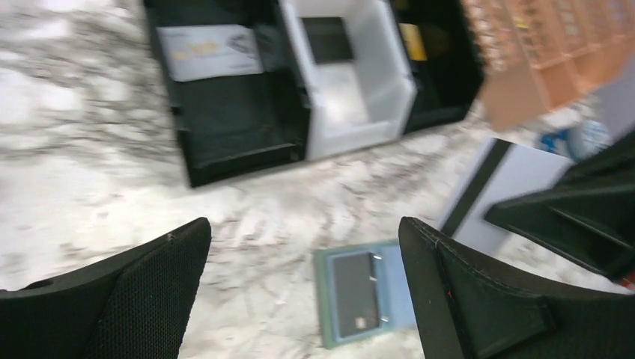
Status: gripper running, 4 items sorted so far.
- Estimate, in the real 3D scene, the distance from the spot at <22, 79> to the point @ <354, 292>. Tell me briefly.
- About 373 millimeters, straight-line.
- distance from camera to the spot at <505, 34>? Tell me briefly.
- I'd say 430 millimeters.
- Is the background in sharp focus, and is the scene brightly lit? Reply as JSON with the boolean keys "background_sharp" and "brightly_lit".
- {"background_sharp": false, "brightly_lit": true}
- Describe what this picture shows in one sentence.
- Two black gripper fingers reach over a pale tabletop with black and white bins at the top, a teal-edged item below, and another dark gripper-like shape at the right near a white flat piece.
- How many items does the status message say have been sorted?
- 4 items
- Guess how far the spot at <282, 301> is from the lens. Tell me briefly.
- Close to 338 millimeters.
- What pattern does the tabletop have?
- Grey marble-like veining
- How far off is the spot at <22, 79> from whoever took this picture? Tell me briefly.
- Its depth is about 278 millimeters.
